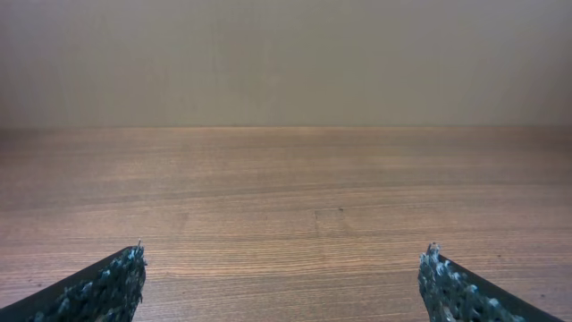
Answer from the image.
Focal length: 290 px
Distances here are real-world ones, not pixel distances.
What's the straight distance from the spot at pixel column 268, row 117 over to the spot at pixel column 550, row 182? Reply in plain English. The Euclidean distance from the spot at pixel column 268, row 117 to the spot at pixel column 550, row 182 measures 0.510 m.
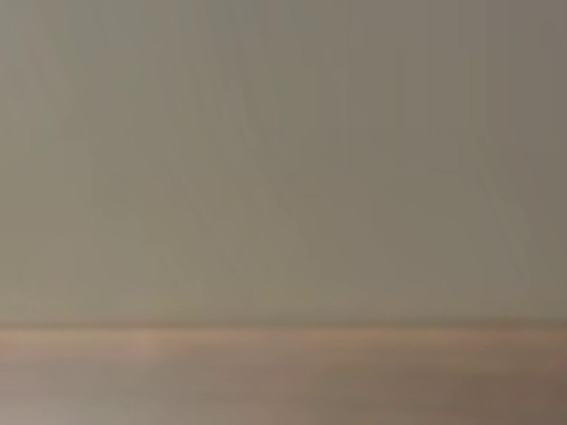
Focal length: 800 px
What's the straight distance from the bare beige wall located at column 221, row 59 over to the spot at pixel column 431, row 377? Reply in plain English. The Euclidean distance from the bare beige wall located at column 221, row 59 to the spot at pixel column 431, row 377 measures 0.303 m.
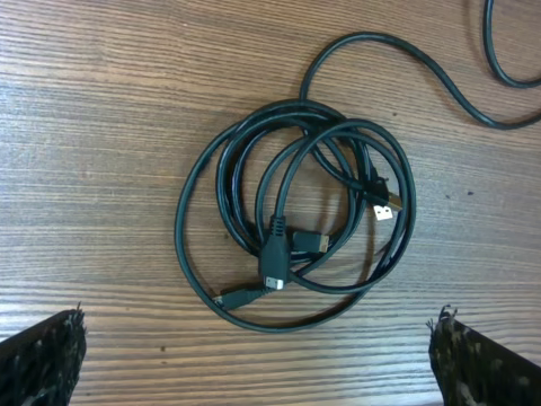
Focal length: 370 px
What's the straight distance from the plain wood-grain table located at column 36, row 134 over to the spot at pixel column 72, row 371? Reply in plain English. The Euclidean distance from the plain wood-grain table located at column 36, row 134 to the spot at pixel column 72, row 371 measures 0.175 m.
